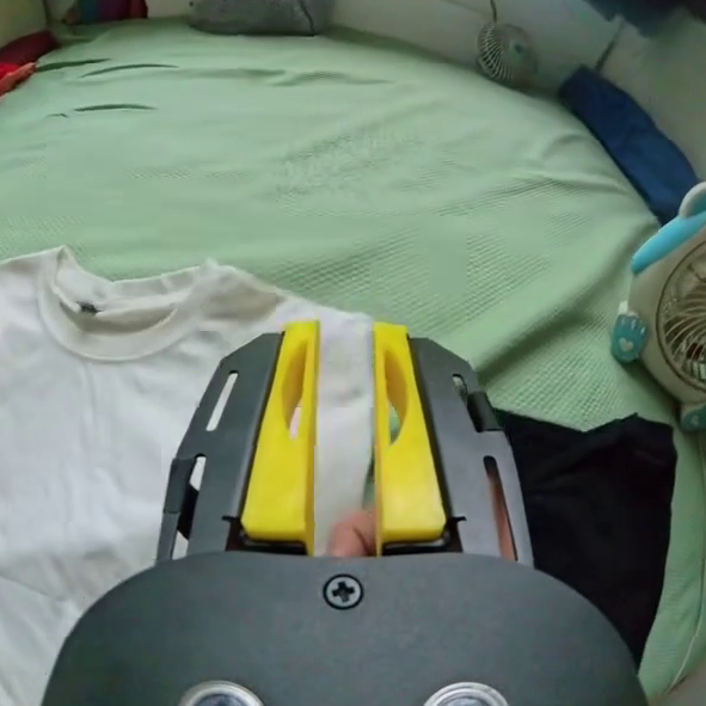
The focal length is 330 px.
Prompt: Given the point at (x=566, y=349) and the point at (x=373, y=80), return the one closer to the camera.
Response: point at (x=566, y=349)

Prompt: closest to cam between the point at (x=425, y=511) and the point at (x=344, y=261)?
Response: point at (x=425, y=511)

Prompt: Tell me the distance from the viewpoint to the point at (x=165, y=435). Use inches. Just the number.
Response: 8.4

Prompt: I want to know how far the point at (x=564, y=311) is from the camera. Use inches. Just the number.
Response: 12.2

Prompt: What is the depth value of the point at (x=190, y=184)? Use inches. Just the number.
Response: 12.4

